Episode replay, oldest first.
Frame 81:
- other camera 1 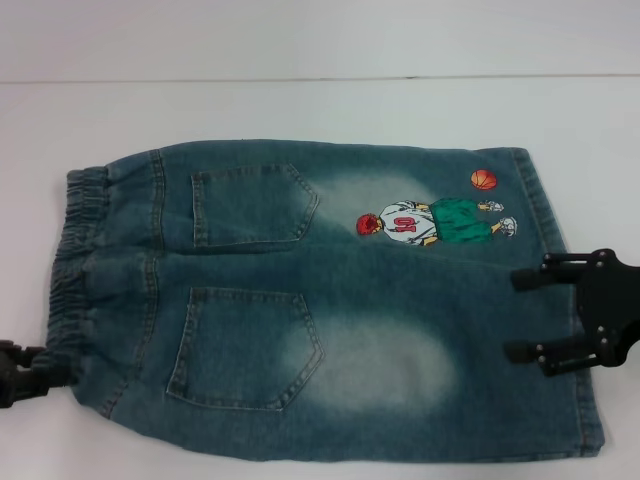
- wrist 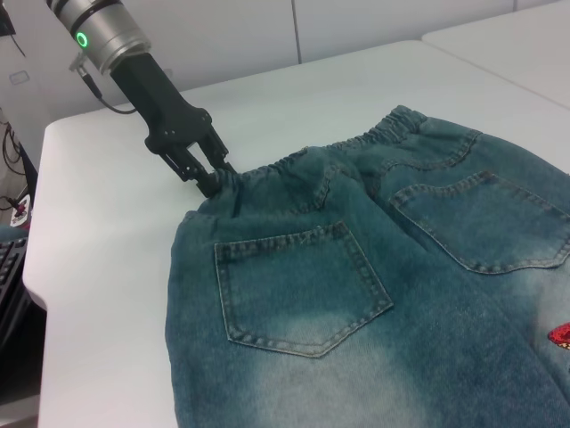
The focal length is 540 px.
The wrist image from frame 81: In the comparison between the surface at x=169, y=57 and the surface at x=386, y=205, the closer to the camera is the surface at x=386, y=205.
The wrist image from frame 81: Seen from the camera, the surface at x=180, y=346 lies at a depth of 358 mm.
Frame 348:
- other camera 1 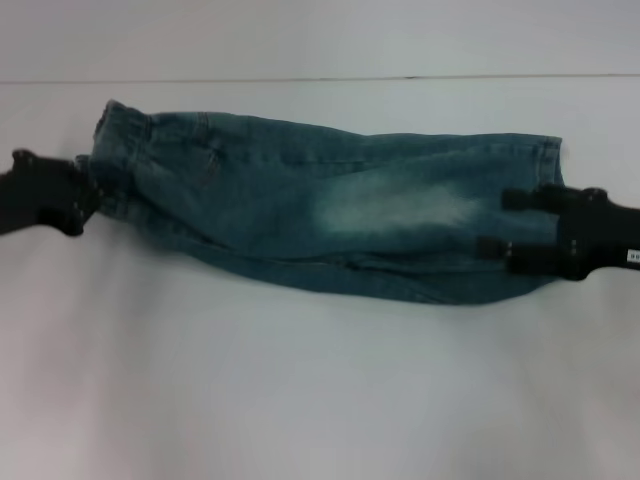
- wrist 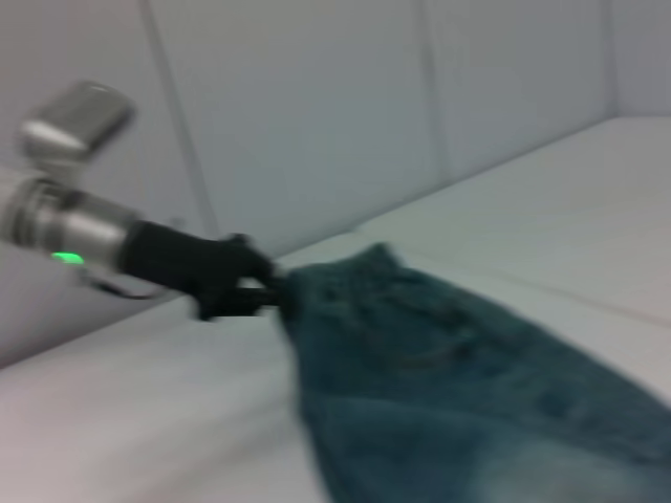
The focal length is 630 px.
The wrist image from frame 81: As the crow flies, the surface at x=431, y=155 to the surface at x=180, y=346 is 302 mm.
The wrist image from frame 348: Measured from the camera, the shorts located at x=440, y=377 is 477 mm away.
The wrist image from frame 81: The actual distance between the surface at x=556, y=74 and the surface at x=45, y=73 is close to 680 mm.
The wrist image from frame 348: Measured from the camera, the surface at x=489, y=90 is 988 mm away.
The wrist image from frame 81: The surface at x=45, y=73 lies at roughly 768 mm from the camera.
